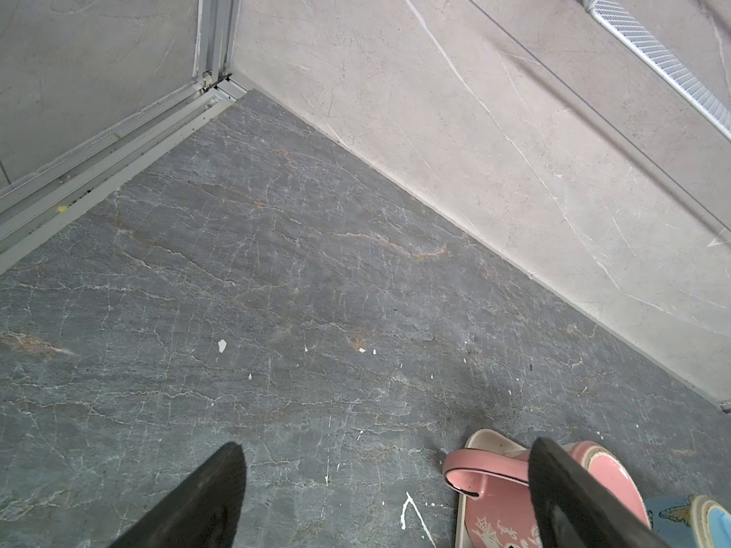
To protect a centred gripper from the blue mug at [702, 519], on which side should a bumper pad go, right or left?
[A] left
[B] right
-> [B] right
If this photo were flipped top-to-bottom, would the blue mug at [702, 519] be to the left or right of the pink mug at [514, 535]?
[A] right
[B] left
-> [A] right
If something struck the pink mug at [514, 535] on its right as seen in the photo, would the pink mug at [514, 535] move toward the middle or the edge of the frame?
[A] the edge
[B] the middle
-> [B] the middle
